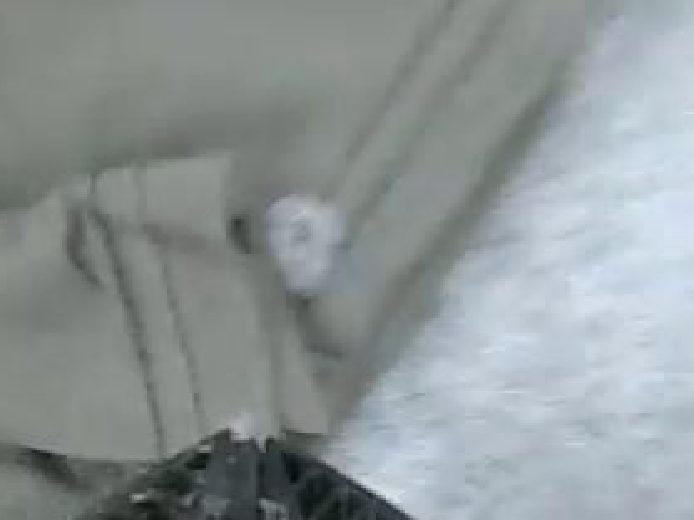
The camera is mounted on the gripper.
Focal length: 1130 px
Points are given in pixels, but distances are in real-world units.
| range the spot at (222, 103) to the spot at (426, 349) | 5.9 centimeters |
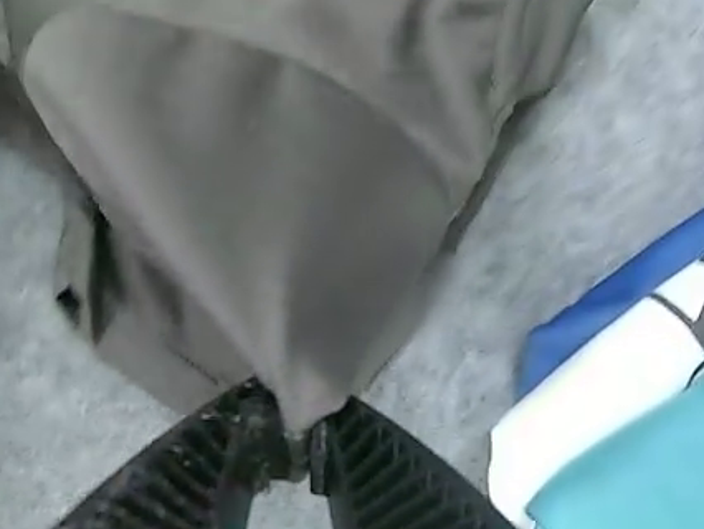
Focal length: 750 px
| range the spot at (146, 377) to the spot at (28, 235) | 6.1 centimeters |
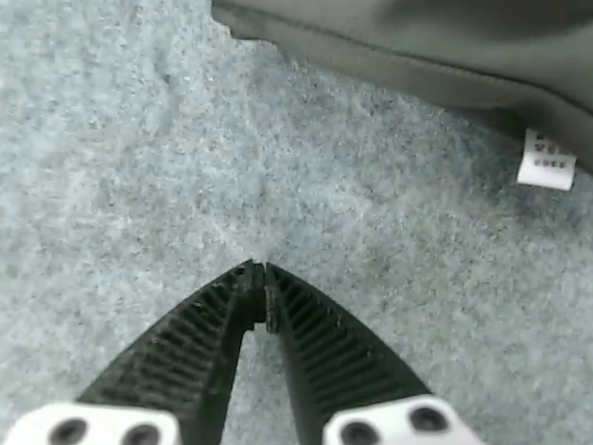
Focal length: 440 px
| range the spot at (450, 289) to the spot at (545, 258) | 3.3 centimeters |
